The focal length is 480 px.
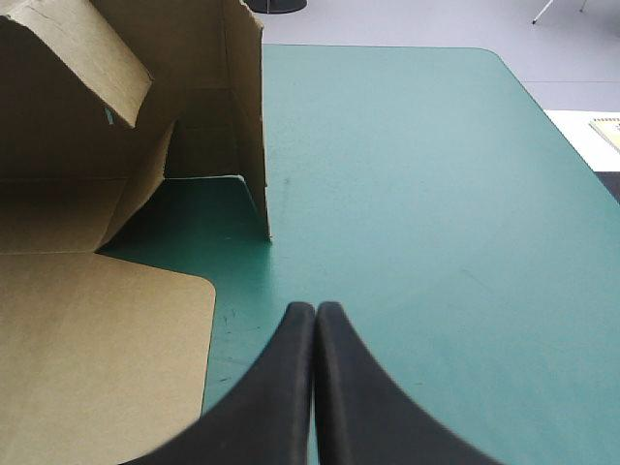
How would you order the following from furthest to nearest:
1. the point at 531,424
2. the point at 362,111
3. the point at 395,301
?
the point at 362,111, the point at 395,301, the point at 531,424

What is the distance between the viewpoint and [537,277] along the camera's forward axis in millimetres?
378

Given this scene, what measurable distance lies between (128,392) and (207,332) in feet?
0.194

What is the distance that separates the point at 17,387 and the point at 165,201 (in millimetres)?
186

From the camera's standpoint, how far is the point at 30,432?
266 mm

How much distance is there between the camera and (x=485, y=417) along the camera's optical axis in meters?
0.289

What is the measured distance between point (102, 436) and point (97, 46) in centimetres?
22.8

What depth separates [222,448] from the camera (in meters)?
0.062

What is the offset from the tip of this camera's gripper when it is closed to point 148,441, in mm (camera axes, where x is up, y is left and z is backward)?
(-96, 90, -144)

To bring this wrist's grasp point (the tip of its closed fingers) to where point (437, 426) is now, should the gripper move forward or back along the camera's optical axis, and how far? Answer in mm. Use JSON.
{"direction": "back", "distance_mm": 52}

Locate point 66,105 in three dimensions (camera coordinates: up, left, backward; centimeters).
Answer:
(8.2, 18.9, -37.7)

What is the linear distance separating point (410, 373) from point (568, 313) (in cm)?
13.5

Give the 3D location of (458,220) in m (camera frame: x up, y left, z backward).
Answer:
(-0.009, -0.133, -0.427)

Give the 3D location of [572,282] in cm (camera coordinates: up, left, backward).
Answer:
(-5.6, -20.5, -37.6)

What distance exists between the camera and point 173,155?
0.426 meters

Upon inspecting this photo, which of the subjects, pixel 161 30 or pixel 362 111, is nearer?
pixel 161 30

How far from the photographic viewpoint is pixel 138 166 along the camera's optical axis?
427 millimetres

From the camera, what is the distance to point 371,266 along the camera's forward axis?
0.378 m

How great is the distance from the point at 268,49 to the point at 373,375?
678 mm

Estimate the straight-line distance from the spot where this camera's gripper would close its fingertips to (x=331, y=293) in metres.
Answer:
0.235

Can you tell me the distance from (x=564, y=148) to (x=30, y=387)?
53.4 centimetres

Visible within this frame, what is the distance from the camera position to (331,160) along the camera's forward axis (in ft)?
1.612

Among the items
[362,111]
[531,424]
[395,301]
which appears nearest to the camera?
[531,424]

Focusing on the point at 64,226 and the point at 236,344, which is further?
the point at 64,226

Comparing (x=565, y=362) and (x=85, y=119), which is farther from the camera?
(x=85, y=119)

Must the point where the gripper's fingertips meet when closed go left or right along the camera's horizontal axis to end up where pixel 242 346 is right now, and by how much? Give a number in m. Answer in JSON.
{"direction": "left", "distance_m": 0.045}

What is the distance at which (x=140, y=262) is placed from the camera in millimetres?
368
